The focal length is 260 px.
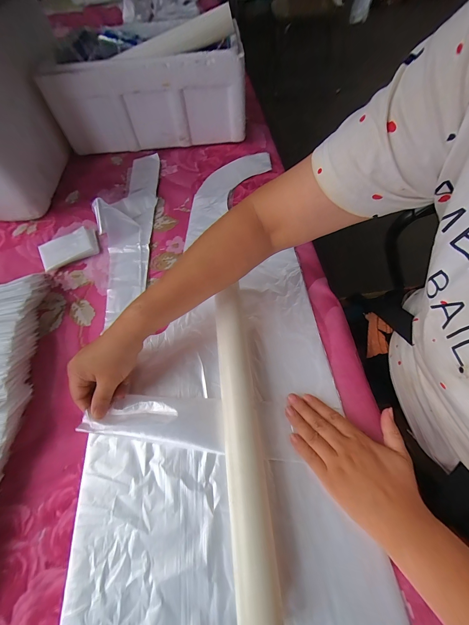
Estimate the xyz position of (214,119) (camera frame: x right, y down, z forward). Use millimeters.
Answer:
(-43, -410, 550)

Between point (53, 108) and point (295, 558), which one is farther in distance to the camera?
point (53, 108)

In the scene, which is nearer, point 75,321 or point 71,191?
point 75,321

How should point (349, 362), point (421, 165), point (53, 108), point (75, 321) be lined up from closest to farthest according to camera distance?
point (421, 165) → point (349, 362) → point (75, 321) → point (53, 108)

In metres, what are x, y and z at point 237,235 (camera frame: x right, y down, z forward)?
(0.003, -0.085, 0.284)

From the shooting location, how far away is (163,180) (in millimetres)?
535

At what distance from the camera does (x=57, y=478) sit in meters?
0.295

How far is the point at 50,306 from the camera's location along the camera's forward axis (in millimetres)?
406

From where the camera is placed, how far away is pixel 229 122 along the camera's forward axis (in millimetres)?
560

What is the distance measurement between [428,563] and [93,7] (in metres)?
2.168

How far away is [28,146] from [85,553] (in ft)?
2.041

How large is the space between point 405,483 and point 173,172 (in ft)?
2.057

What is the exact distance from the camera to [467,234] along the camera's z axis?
0.188 m

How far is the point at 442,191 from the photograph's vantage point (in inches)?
8.22

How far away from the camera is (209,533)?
0.866 feet

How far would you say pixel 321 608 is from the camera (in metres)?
0.232

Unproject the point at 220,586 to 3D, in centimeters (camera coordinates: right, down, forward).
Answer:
(-1.4, 25.8, 24.4)

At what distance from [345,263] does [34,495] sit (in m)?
0.615

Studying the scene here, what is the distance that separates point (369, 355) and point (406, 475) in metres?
0.210

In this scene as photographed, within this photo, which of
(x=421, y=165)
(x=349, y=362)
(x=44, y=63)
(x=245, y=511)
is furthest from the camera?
(x=44, y=63)

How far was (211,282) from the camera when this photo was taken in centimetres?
30.1

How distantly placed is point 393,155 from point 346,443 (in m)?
0.270
